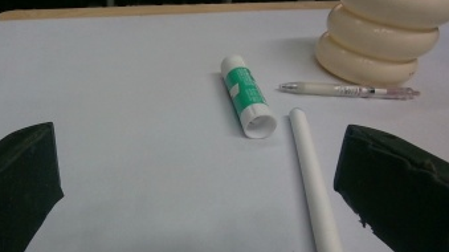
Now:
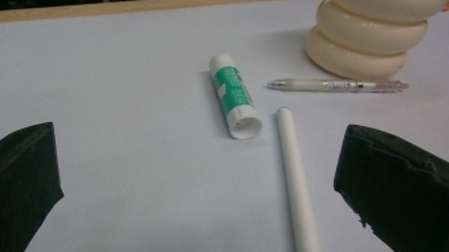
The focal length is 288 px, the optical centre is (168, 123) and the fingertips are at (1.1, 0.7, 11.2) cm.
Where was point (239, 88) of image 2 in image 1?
[252, 87]
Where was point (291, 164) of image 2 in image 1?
[307, 163]
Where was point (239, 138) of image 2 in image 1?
[252, 137]
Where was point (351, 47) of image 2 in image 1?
[363, 52]
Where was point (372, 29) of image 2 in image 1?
[385, 35]
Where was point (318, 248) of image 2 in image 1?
[340, 247]
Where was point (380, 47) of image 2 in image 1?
[392, 53]
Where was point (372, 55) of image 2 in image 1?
[384, 60]
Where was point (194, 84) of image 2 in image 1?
[204, 85]
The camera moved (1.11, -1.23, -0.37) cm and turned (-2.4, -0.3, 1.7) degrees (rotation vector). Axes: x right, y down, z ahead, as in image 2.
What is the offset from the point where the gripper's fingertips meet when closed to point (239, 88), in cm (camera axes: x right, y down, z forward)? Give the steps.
Same point in image 1: (252, 87)
Lens distortion: small
Corrected for the turn = (252, 87) rotated by (2.4, 0.3, -1.7) degrees = (253, 72)
Parallax in y = 72 − 88 = -16 px
Pixels from centre = 72 − 123 = -51 px
Depth = (focal length × move down − pixels from centre × move ahead) / parallax = (288 × (-1.23) − (-51) × (-0.37)) / (-16) = (-354.24 − 18.87) / (-16) = -373.11 / (-16) = 23.3 cm
Right of the camera = (x − centre x) × depth / focal length = (239 − 168) × 23.3 / 288 = 5.7 cm
Down from the camera = (y − centre y) × depth / focal length = (88 − 123) × 23.3 / 288 = -2.8 cm
From the fingertips = (right, down, depth) − fingertips = (5.7, -2.8, 23.3) − (1.1, 0.7, 11.2) = (4.6, -3.5, 12.1) cm
Would the fingertips close on that exact spot? no
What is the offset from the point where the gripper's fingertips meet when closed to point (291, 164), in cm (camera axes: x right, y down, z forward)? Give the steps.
Same point in image 1: (307, 163)
Lens distortion: small
Corrected for the turn = (307, 163) rotated by (2.4, 0.3, -1.7) degrees = (309, 147)
Parallax in x = 309 − 291 = 18 px
Pixels from centre = 309 − 168 = 141 px
Depth = (focal length × move right − pixels from centre × move ahead) / parallax = (288 × 1.11 − 141 × (-0.37)) / 18 = (319.68 − (-52.17)) / 18 = 371.85 / 18 = 20.7 cm
Right of the camera = (x − centre x) × depth / focal length = (291 − 168) × 20.7 / 288 = 8.8 cm
Down from the camera = (y − centre y) × depth / focal length = (164 − 123) × 20.7 / 288 = 2.9 cm
From the fingertips = (right, down, depth) − fingertips = (8.8, 2.9, 20.7) − (1.1, 0.7, 11.2) = (7.7, 2.2, 9.5) cm
Would the fingertips close on that exact spot? no
